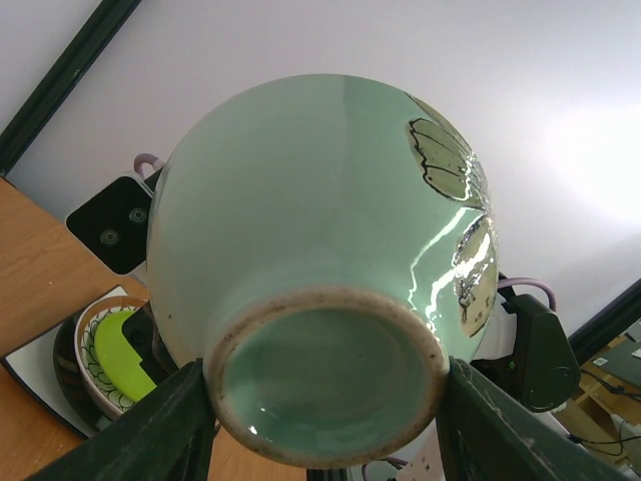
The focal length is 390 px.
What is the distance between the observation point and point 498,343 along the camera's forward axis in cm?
34.8

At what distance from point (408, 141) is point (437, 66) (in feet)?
2.117

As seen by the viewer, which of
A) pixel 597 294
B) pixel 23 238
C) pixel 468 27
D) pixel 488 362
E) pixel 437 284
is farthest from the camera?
pixel 597 294

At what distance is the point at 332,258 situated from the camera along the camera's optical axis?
7.9cm

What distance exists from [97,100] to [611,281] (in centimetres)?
100.5

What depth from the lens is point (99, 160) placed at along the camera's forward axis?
2.202 feet

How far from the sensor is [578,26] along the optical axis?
2.116 feet

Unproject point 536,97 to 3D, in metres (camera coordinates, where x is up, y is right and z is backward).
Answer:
(0.249, 0.379, -0.672)

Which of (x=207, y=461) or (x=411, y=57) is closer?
(x=207, y=461)

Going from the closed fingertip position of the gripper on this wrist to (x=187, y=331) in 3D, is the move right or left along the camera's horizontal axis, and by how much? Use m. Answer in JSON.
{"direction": "left", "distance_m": 0.032}

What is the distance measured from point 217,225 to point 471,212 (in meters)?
0.060

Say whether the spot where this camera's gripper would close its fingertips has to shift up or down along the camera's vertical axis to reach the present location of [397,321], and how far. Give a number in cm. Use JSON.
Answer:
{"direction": "up", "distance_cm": 1.9}

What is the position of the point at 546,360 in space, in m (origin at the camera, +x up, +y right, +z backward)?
(-0.105, 0.203, -0.343)

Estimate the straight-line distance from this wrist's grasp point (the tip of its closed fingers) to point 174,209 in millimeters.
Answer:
57

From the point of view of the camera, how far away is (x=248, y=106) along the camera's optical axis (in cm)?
10.3

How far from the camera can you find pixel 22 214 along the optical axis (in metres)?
0.570

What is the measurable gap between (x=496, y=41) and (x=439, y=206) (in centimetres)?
70.0

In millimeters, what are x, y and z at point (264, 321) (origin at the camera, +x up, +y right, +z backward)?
(-16, -10, -77)

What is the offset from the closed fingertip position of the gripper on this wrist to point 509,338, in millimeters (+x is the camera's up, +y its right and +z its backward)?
(-51, 169, -251)

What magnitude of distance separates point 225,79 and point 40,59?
268 millimetres

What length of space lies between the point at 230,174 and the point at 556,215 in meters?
0.789

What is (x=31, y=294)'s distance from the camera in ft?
1.556

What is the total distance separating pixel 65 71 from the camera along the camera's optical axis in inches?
24.17

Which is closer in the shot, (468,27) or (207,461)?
(207,461)

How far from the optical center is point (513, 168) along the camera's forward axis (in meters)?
0.701

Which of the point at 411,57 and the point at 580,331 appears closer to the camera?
the point at 411,57

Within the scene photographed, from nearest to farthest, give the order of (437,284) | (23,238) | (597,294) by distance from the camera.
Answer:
1. (437,284)
2. (23,238)
3. (597,294)
